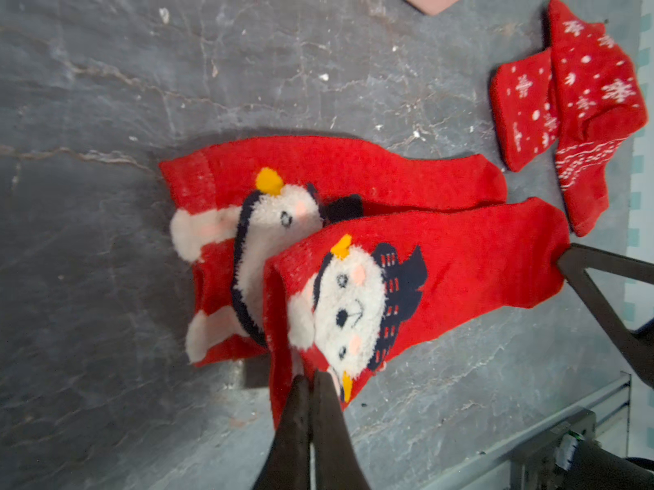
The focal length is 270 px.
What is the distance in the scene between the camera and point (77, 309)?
3.36 inches

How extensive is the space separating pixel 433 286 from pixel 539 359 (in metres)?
0.21

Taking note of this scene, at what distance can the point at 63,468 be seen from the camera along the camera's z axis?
3.37 inches

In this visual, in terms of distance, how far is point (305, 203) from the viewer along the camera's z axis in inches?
4.61

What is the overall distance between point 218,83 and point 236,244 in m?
0.06

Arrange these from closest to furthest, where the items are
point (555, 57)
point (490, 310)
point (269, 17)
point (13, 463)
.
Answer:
point (13, 463) → point (269, 17) → point (490, 310) → point (555, 57)

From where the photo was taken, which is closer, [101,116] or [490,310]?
[101,116]

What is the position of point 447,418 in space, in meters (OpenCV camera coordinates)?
(0.086, 0.116, 0.205)

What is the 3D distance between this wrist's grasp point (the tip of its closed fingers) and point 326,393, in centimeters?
1.6

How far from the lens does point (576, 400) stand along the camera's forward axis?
357mm

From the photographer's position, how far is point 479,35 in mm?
213

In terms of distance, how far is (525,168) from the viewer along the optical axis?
0.868ft

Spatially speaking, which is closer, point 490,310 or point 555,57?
point 490,310

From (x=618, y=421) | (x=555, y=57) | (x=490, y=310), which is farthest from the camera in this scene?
(x=618, y=421)

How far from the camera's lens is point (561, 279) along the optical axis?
0.24 m

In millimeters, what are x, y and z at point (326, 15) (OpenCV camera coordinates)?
(0, -108, 135)

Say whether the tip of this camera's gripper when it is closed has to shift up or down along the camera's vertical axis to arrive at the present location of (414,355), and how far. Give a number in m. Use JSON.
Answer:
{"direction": "down", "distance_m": 0.019}

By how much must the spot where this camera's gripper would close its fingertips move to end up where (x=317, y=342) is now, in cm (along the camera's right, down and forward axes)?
(0.2, -1.4, 0.7)

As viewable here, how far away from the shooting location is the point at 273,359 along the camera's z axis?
102 millimetres

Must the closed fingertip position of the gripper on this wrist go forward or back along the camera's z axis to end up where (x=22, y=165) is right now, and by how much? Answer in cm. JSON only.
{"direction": "back", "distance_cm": 2.0}

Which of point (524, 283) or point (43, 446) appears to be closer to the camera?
point (43, 446)

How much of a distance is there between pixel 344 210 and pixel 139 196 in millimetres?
86

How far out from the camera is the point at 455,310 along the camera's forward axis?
0.629 feet

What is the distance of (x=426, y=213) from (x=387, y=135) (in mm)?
48

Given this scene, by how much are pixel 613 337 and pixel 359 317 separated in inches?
7.86

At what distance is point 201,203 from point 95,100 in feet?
0.15

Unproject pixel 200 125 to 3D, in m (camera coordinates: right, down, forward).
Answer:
(-0.050, -0.044, 0.104)
